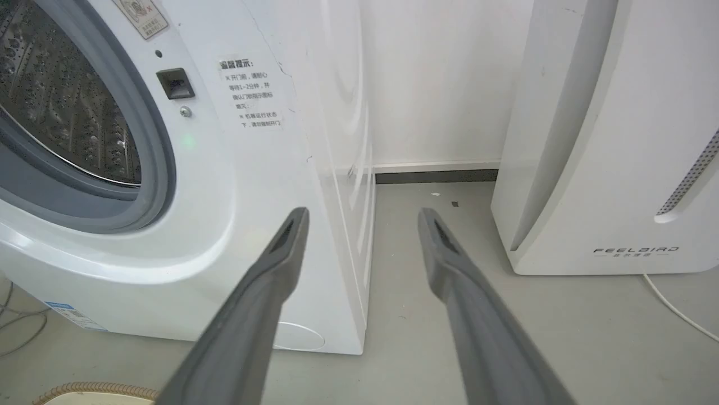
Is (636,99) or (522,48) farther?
(522,48)

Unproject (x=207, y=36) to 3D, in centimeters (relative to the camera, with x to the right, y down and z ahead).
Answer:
(-9.4, -10.1, 16.8)

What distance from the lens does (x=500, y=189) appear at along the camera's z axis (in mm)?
608

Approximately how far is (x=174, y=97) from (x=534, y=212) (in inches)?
21.57

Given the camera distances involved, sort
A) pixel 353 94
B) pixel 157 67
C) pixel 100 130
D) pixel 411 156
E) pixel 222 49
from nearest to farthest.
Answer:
1. pixel 222 49
2. pixel 157 67
3. pixel 353 94
4. pixel 100 130
5. pixel 411 156

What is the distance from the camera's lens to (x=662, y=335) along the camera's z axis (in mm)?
451

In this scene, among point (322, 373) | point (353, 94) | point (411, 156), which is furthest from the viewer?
point (411, 156)

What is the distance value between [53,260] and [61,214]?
10.7 cm

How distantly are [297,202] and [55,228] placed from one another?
1.252 ft

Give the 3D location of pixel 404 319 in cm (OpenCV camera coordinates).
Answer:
(8.8, 23.4, 53.7)

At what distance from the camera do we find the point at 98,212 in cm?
35.0

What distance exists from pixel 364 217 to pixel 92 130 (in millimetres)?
568

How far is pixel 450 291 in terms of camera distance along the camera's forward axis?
8.2cm

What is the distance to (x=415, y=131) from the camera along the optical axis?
74.2 centimetres

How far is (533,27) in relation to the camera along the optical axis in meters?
0.418

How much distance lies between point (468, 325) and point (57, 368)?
0.863 metres

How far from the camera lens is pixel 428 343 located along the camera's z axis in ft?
1.638

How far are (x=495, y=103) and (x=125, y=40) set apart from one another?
0.700m

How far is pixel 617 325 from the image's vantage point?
0.477m

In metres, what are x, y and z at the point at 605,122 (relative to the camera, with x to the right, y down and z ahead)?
(0.301, -0.095, 0.328)

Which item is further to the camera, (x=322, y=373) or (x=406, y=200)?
(x=406, y=200)

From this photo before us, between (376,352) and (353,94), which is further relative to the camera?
(376,352)

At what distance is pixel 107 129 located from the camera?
0.552 m
